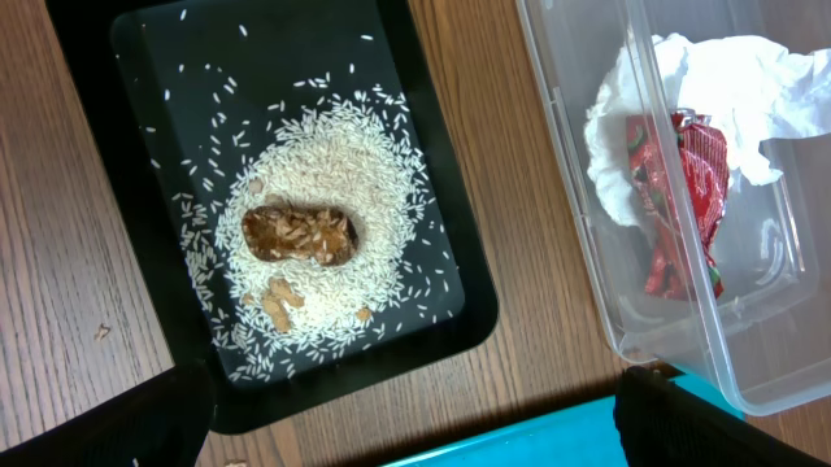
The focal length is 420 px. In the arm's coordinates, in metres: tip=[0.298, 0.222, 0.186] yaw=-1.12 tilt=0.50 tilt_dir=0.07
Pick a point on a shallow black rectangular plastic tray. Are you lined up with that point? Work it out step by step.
Shallow black rectangular plastic tray: pixel (255, 404)
Going straight down, the gripper lands at: (358, 286)
Offset right in the picture ≈ -0.064 m
Offset up in the picture ≈ -0.073 m
Picture right, in the arm's axes = (cos(yaw), sin(yaw)) = (cos(-1.12), sin(-1.12)) = (0.436, -0.900)
Picture up, in the arm's axes = (-sin(yaw), cos(yaw)) = (0.900, 0.436)
Move = offset right × picture right + offset up × picture up = -0.064 × (0.436, -0.900) + (-0.073) × (0.900, 0.436) = (-0.094, 0.026) m
New position = tip + move = (0.298, 0.222) + (-0.094, 0.026) = (0.204, 0.248) m
Length of the move = √((-0.094)² + 0.026²) = 0.098 m
Lined up (within 0.02 m)? 0.098 ≥ 0.02, so no
